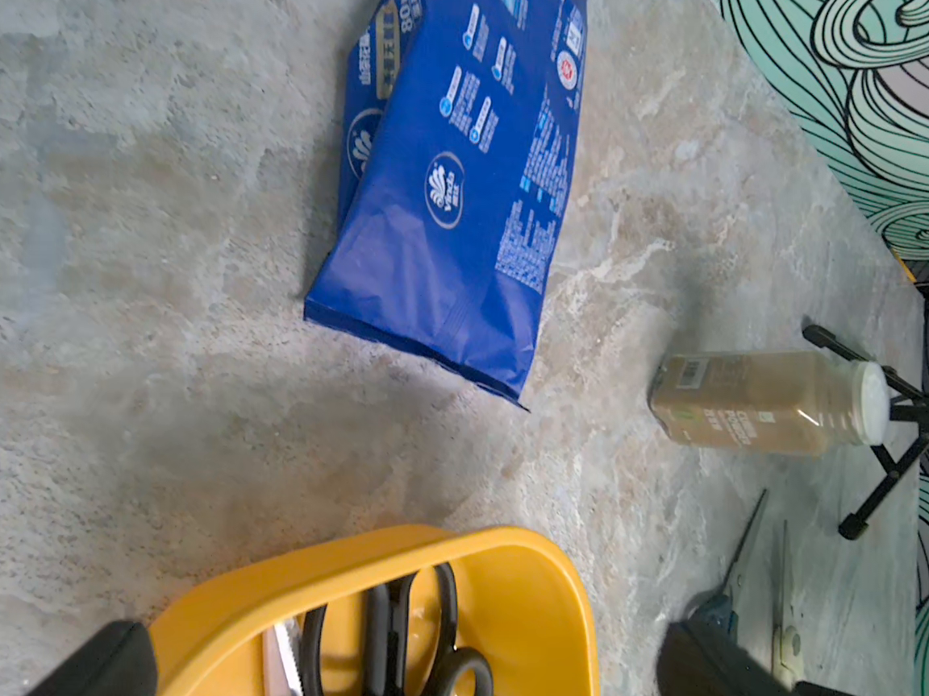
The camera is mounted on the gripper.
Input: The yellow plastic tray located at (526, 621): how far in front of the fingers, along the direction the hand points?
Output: 8.1 cm.
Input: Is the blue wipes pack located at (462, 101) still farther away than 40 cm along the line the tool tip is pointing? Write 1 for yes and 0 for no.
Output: 0
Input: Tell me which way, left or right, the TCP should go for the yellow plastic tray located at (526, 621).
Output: Right.
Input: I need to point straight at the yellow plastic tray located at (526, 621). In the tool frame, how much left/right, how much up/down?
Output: Right by 4.7 cm, down by 10.0 cm.
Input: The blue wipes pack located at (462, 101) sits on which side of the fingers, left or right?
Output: Right.
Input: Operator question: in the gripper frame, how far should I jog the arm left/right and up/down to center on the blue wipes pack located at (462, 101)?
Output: Right by 2.2 cm, up by 7.0 cm.
